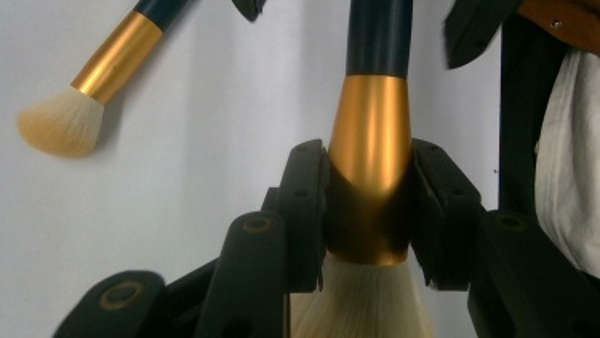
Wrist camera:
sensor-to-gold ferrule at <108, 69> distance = 15.8 cm.
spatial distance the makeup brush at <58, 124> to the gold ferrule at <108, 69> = 3.1 cm.
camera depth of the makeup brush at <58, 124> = 14.7 cm.
